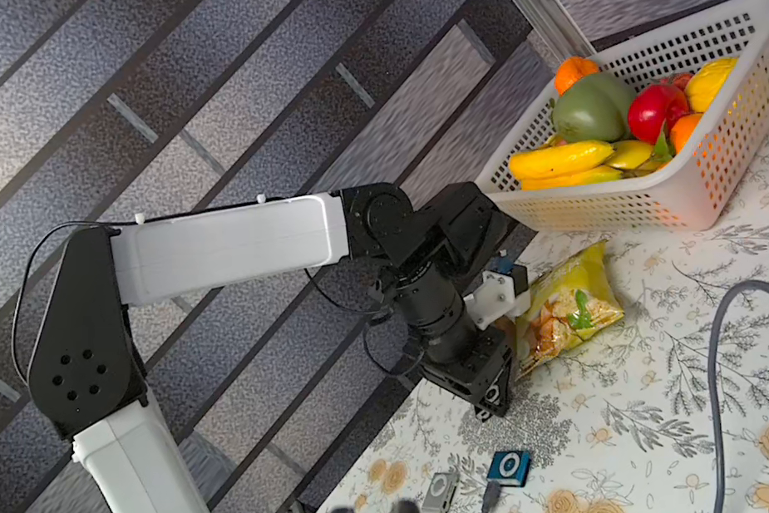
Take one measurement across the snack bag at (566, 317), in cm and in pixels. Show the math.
Physical size ≈ 8.3 cm
Edges: (543, 276), (580, 342)
Size in pixels = √((580 − 543)² + (342 − 276)²) = 76 px
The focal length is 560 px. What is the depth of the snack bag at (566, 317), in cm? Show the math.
Depth = focal length × physical size / size in pixels = 560 × 8.3 / 76 = 61.2 cm
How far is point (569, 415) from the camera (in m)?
0.534
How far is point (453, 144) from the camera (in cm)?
82.5
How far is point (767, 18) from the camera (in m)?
0.541
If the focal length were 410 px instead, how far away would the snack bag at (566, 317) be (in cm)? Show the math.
Depth = focal length × physical size / size in pixels = 410 × 8.3 / 76 = 44.8 cm
